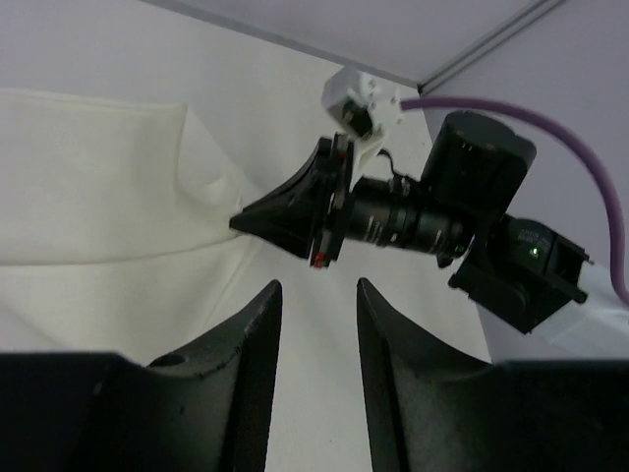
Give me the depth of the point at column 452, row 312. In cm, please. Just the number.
73.0
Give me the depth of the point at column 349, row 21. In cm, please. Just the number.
66.7
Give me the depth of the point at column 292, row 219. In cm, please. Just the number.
33.4
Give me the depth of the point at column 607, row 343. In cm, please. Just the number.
28.3
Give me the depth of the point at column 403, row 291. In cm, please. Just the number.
66.1
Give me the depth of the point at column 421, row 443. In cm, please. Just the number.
5.9
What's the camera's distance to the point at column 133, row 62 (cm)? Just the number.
47.6
